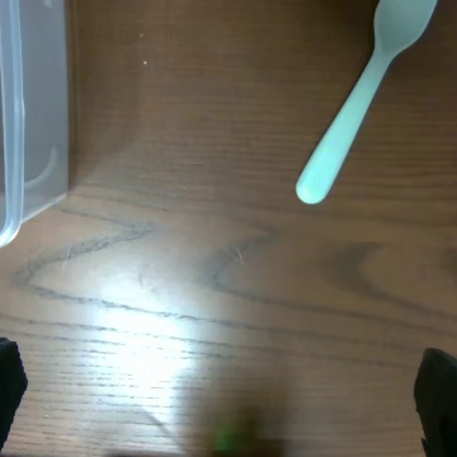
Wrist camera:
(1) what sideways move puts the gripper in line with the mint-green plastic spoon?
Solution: 11.4 cm right.
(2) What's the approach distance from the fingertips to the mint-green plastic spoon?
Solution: ~21.0 cm.
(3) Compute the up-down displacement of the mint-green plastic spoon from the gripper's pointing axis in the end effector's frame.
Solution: 8.0 cm up.
